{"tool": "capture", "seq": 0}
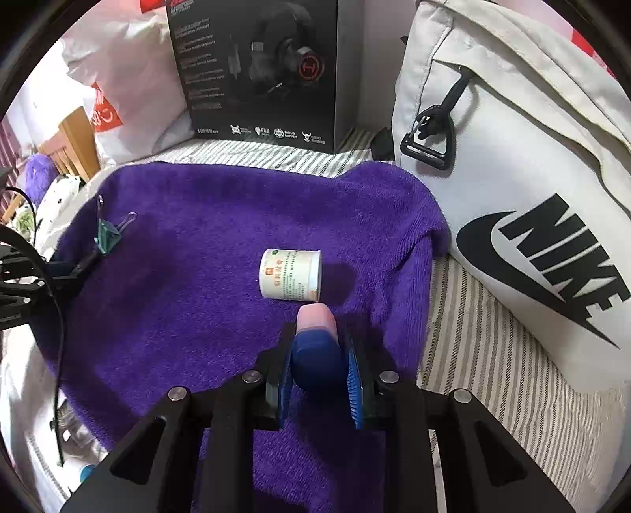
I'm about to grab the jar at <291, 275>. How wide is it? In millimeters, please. 33 mm
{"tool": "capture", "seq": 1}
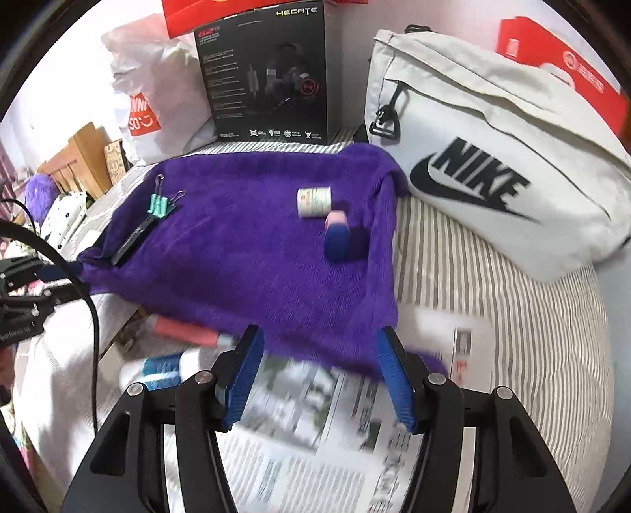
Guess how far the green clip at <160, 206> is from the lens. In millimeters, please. 256 mm
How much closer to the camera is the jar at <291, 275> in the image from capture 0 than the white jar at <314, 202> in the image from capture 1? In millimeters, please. 96 mm
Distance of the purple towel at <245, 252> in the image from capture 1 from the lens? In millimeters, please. 219 mm
